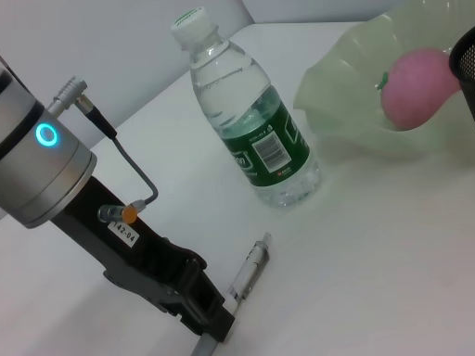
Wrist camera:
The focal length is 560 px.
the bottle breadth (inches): 2.3
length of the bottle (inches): 7.0
